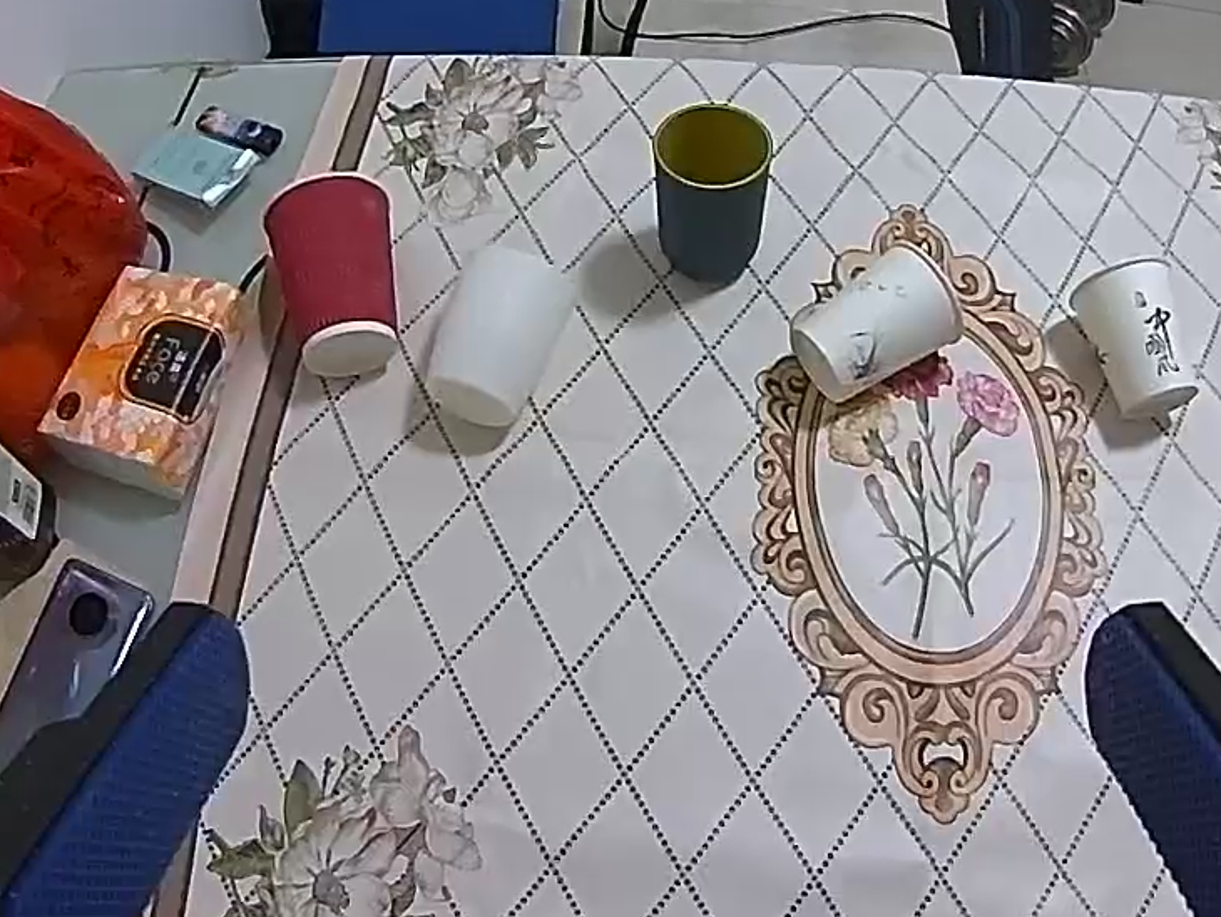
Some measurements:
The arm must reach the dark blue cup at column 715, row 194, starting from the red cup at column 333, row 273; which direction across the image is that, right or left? right
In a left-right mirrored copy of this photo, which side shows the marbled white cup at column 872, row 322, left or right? left
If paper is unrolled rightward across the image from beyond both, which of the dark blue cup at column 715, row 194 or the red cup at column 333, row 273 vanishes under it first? the red cup
